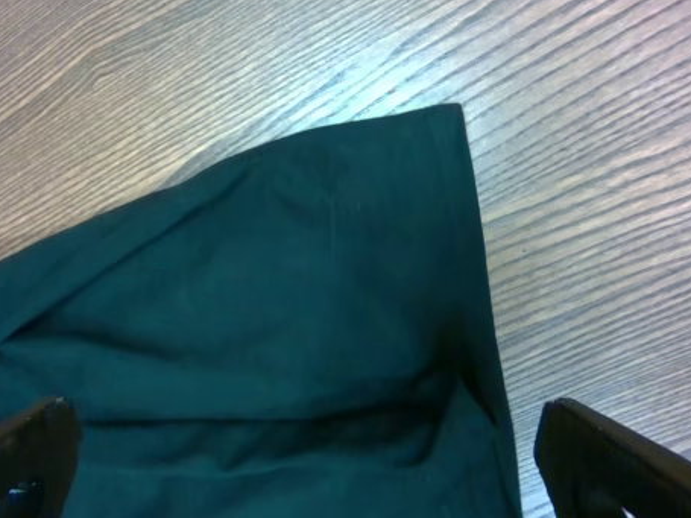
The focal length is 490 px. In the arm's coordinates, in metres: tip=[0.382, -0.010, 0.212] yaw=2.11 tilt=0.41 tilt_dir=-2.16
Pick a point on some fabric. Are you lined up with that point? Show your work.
Fabric: at (252, 321)
Going straight down, the gripper lands at: (373, 279)
Offset right in the picture ≈ -0.079 m
Offset up in the picture ≈ -0.031 m
Picture right, in the arm's axes = (cos(yaw), sin(yaw)) = (cos(2.11), sin(2.11)) = (-0.513, 0.858)
Picture up, in the arm's axes = (-sin(yaw), cos(yaw)) = (-0.858, -0.513)
Move = offset right × picture right + offset up × picture up = -0.079 × (-0.513, 0.858) + (-0.031) × (-0.858, -0.513) = (0.067, -0.052) m
New position = tip + move = (0.382, -0.010) + (0.067, -0.052) = (0.449, -0.062) m
Length of the move = √(0.067² + (-0.052)²) = 0.085 m
Lined up (within 0.02 m)? 0.085 ≥ 0.02, so no
